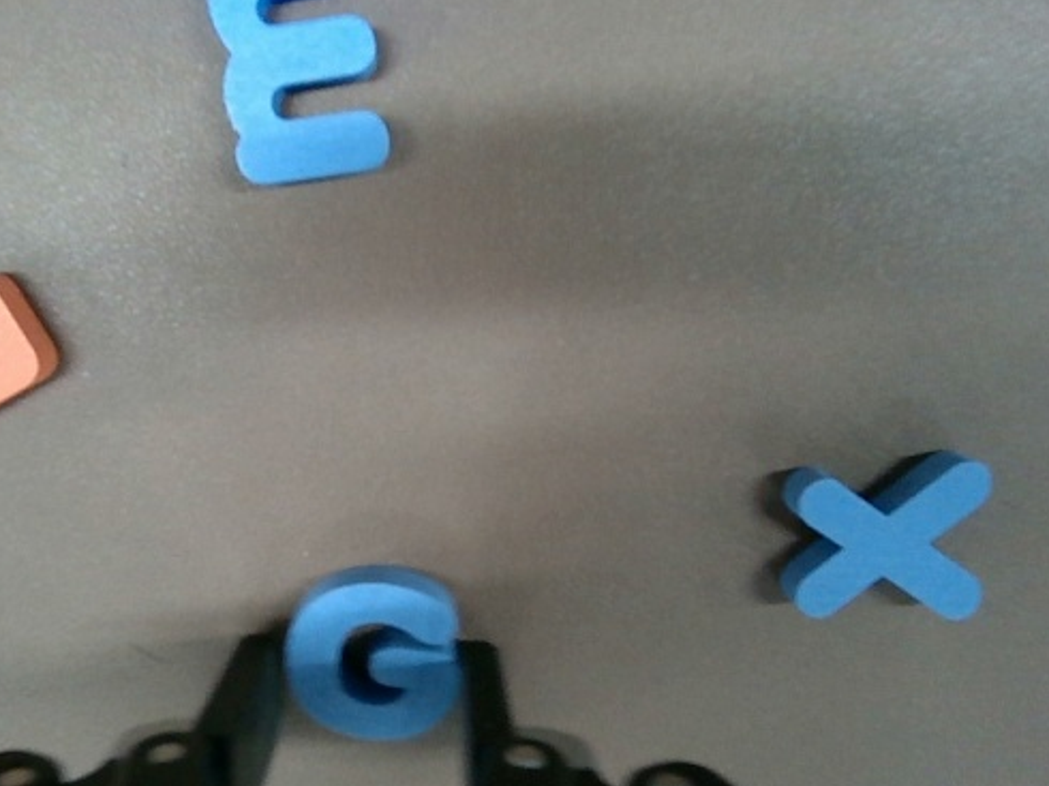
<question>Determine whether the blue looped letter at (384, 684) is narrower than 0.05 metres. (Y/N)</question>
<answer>Y.</answer>
